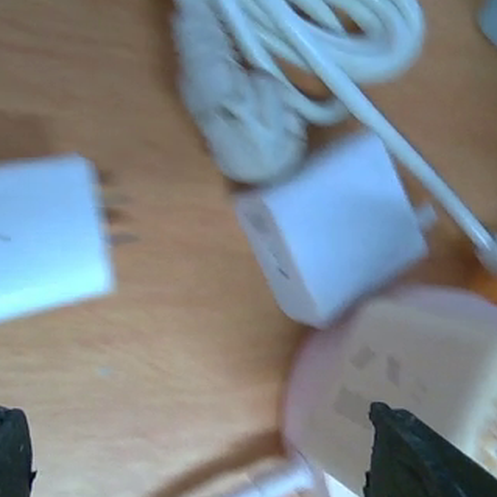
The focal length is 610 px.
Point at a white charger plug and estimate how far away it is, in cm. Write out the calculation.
Position in the image: (19, 237)
Endpoints: (7, 163), (35, 312)
Apparent size = sqrt((35 - 7)^2 + (312 - 163)^2) = 152 px
Physical size ≈ 4.1 cm
Distance from the camera = focal length * physical size / apparent size = 610 * 4.1 / 152 = 16.5 cm
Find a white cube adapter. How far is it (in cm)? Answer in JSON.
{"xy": [331, 228], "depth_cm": 20.1}
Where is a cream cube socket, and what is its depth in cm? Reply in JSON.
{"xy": [479, 404], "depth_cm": 14.6}
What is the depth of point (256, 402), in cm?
22.3
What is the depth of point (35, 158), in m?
0.193
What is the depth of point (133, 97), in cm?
20.5
